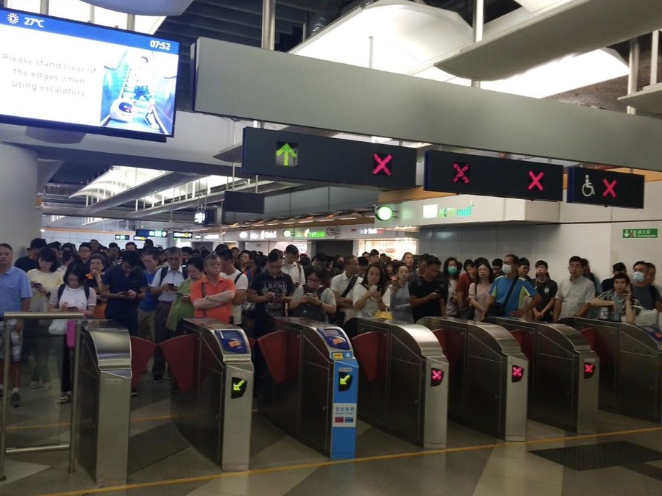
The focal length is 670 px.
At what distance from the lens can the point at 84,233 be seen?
3692 centimetres

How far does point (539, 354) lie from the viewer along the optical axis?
21.5 ft

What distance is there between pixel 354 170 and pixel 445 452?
2.46 meters

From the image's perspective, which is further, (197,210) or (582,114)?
(197,210)

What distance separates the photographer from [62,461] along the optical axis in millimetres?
4881

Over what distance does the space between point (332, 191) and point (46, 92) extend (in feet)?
38.6

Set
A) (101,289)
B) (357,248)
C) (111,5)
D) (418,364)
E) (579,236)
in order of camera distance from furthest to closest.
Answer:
1. (357,248)
2. (579,236)
3. (101,289)
4. (418,364)
5. (111,5)

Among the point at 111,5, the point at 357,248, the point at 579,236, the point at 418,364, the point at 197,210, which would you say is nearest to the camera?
the point at 111,5

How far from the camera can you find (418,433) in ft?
18.1

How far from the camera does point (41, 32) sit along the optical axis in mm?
4829

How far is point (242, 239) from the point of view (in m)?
24.6

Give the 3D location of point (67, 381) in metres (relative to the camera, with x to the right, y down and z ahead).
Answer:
(-2.48, 1.26, 6.51)

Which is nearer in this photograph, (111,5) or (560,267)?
(111,5)

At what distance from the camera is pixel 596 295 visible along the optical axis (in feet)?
30.6

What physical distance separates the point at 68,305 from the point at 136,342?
152 centimetres

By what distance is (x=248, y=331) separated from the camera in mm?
7541

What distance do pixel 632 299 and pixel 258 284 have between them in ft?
13.8

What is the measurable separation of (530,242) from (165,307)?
6.15 meters

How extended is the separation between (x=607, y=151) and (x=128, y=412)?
4933 mm

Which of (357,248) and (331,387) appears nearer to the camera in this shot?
(331,387)

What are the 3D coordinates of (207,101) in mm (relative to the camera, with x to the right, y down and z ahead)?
(-850, -1008, 4704)

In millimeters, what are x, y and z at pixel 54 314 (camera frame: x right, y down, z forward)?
(-1821, 442, 4575)

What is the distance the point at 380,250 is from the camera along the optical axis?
16.5m
